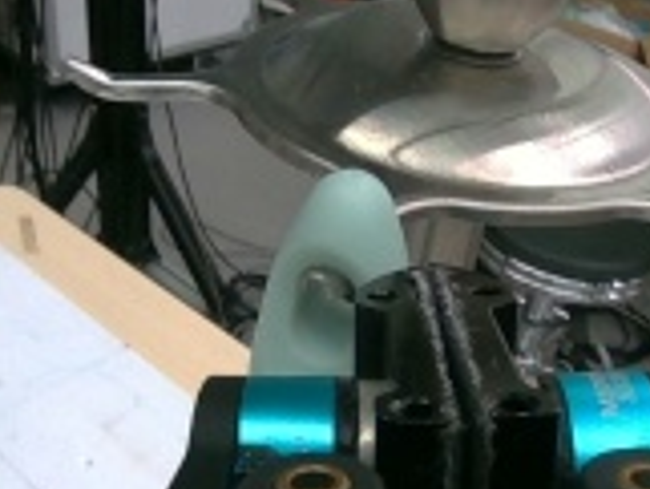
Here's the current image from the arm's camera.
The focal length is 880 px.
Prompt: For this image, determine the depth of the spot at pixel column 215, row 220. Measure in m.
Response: 2.070 metres.

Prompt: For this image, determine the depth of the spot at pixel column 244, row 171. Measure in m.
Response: 2.281 metres.

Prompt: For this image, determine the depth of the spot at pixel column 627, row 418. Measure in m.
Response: 0.083 metres.

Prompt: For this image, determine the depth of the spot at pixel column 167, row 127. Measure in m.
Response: 2.448 metres.

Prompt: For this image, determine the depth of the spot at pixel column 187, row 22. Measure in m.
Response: 2.666 metres.

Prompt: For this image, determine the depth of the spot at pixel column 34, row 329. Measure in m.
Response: 0.691 metres.

